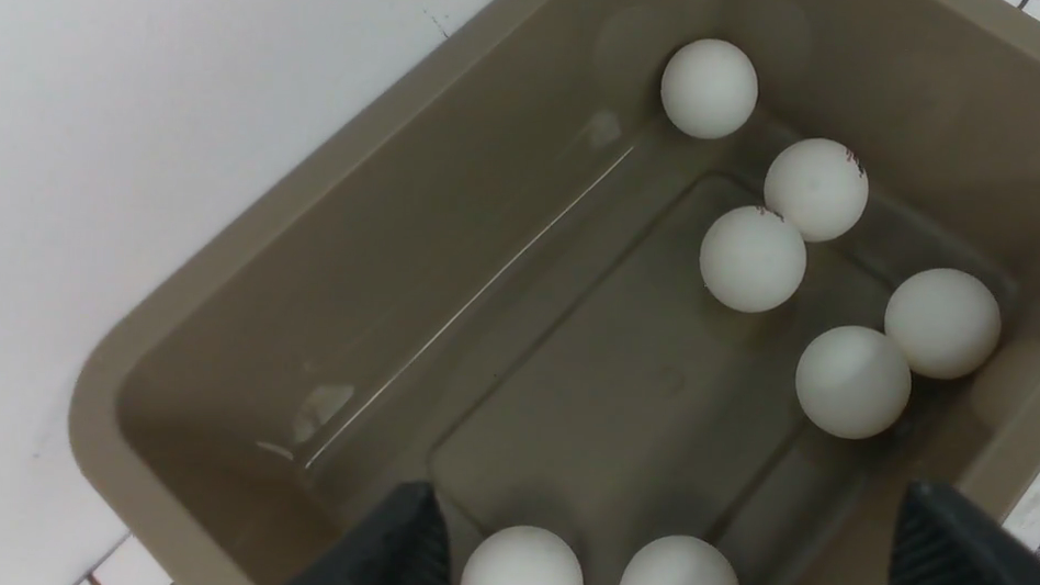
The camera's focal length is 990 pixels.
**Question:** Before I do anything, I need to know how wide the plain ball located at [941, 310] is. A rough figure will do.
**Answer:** Roughly 39 mm.

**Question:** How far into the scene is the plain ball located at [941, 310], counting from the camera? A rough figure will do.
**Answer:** Approximately 365 mm.

